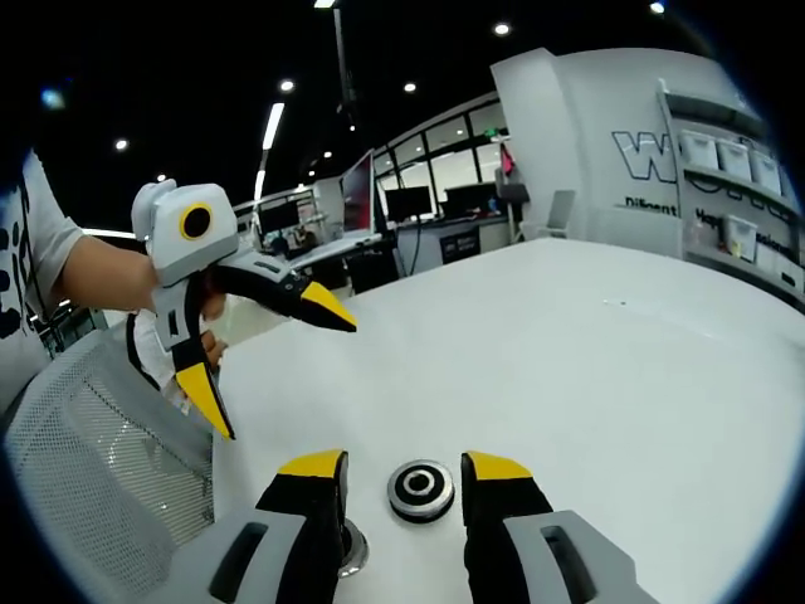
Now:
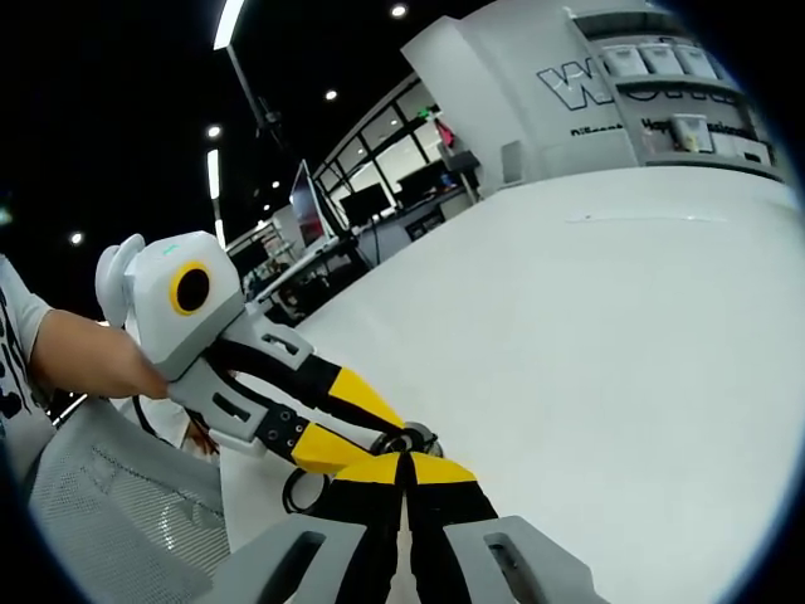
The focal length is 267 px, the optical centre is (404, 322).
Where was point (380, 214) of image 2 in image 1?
[419, 217]
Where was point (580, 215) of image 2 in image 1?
[614, 297]
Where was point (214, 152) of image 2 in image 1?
[280, 105]
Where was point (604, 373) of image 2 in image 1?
[593, 461]
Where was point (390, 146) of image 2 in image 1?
[448, 153]
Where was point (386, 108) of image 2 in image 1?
[457, 117]
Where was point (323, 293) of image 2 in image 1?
[339, 271]
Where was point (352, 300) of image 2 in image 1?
[379, 303]
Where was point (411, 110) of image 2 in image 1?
[481, 126]
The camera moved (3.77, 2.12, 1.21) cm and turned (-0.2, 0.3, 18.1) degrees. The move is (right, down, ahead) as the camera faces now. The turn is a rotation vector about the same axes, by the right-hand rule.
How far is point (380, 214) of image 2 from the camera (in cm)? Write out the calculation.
In image 1: (419, 217)
Lens distortion: small
Corrected for the turn = (419, 217) rotated by (0.2, -0.3, -18.1) degrees = (384, 217)
Disparity in x = 384 − 380 = 4 px, too small to triangulate
Estimated depth ≈ 257.4 cm
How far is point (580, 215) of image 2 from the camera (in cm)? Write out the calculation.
In image 1: (614, 297)
Lens distortion: too large to triangulate
Estimated depth ≈ 34.9 cm
